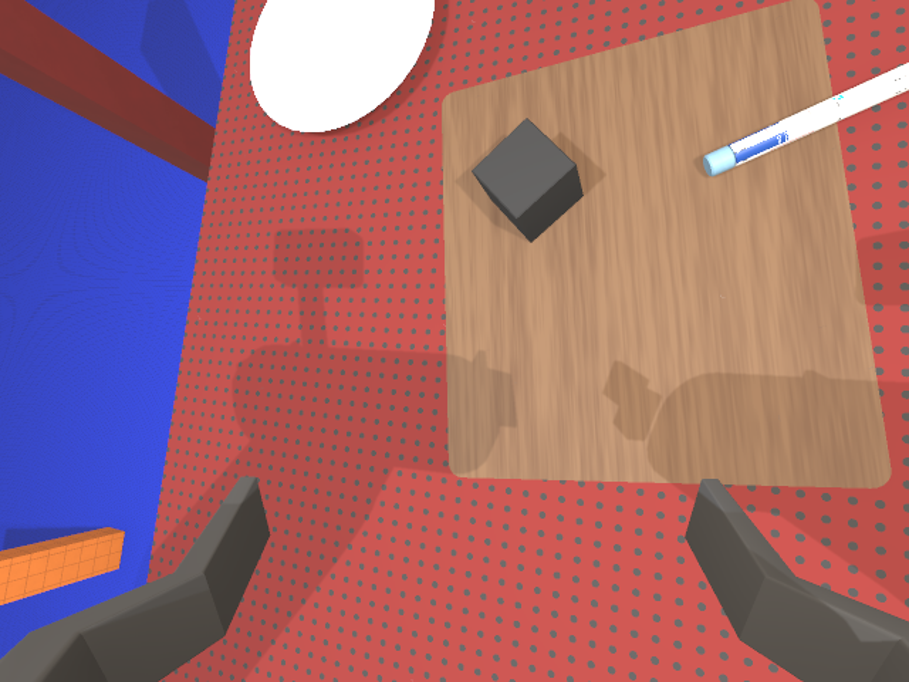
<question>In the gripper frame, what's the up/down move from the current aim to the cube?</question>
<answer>up 0.051 m</answer>
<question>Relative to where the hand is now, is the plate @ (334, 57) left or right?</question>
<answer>left</answer>
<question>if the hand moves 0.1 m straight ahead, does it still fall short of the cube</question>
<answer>yes</answer>
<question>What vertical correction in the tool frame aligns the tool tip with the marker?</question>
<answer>up 0.084 m</answer>
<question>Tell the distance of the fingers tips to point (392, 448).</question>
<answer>0.252 m</answer>
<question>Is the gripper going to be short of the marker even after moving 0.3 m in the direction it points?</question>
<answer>no</answer>
